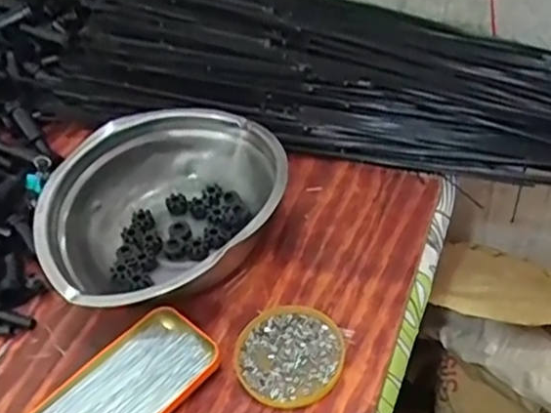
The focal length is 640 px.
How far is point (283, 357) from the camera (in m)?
0.49
